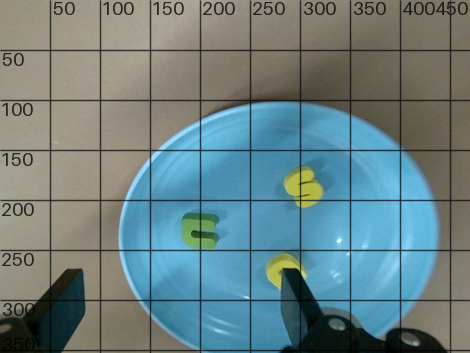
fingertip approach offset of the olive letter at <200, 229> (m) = 0.068
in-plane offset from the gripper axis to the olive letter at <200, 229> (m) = 0.007 right and 0.001 up
